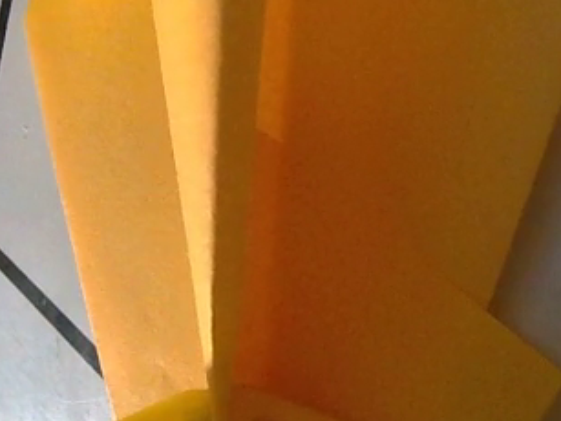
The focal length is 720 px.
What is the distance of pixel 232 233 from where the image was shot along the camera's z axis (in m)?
0.083

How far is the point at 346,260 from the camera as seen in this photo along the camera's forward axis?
86 millimetres

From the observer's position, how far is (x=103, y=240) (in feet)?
0.380

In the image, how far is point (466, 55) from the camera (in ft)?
0.246

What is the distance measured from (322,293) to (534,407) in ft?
0.085

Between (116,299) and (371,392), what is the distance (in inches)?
1.85

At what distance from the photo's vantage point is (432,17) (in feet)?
0.250

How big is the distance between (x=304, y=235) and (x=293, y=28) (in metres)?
0.025

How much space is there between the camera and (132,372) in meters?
0.114

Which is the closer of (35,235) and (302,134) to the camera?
(302,134)

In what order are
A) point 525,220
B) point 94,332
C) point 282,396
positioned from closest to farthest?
1. point 525,220
2. point 282,396
3. point 94,332

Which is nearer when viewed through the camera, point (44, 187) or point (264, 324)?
point (264, 324)

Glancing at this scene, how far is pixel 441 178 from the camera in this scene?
7.9 centimetres

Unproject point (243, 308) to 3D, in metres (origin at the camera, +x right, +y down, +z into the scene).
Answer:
(-0.005, 0.013, 0.096)

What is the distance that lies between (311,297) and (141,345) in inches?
1.39

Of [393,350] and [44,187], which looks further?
[44,187]

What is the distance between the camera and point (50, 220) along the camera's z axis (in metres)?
0.128

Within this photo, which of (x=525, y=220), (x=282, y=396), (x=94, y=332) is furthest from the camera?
(x=94, y=332)

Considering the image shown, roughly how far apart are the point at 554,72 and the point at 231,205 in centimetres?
3.6

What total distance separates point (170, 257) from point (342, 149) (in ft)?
0.115

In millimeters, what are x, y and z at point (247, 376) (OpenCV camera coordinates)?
(-5, 22, 97)

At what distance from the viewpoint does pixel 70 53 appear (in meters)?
0.116

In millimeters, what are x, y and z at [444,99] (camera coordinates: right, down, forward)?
(17, -12, 77)
